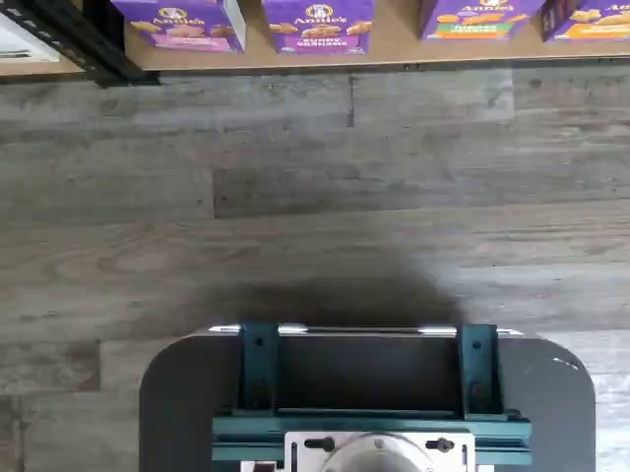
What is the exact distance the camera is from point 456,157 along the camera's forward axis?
982mm

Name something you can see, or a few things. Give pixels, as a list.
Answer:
- purple band (318, 25)

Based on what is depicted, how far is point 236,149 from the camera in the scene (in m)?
0.993

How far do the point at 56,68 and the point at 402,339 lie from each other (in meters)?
0.692

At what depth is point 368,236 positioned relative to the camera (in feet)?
3.226

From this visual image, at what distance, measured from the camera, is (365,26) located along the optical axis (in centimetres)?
80.3

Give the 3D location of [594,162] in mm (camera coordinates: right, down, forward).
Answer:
(442, -137, 976)

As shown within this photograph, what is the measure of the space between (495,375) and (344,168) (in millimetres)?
476

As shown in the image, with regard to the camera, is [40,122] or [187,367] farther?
[40,122]

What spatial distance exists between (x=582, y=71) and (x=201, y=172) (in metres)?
0.651

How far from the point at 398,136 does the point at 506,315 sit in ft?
1.129

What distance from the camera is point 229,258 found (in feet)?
3.252

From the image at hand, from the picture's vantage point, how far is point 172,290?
994 mm

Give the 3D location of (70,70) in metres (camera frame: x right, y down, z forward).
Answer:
(-0.396, -0.276, 0.935)

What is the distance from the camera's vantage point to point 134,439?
99.3 centimetres

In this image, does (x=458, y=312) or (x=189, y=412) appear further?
(x=458, y=312)

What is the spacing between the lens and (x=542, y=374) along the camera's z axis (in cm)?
65.8
